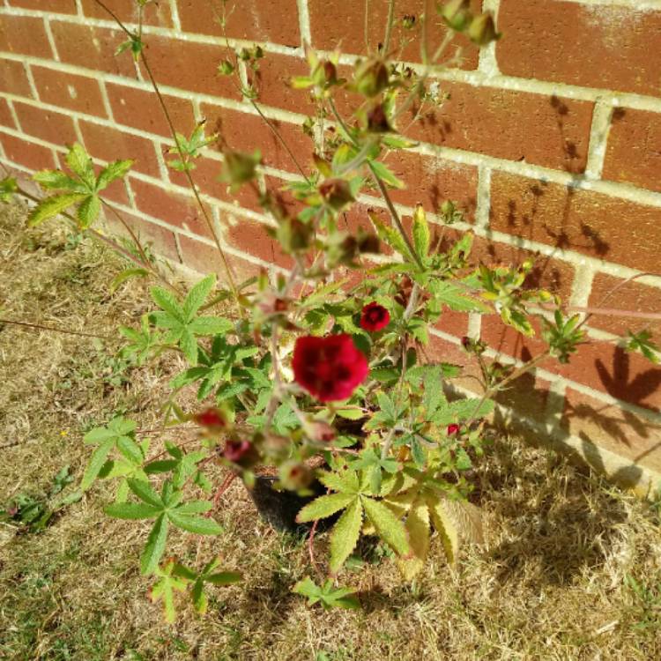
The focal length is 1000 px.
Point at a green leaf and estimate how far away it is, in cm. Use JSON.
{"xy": [345, 535], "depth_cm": 97.5}
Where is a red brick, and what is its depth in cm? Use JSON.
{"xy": [509, 125], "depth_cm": 99.6}
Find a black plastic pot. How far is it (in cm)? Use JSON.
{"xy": [281, 503], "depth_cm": 113.8}
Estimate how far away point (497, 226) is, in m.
1.074
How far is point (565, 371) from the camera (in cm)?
114.0
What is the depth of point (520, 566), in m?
1.124
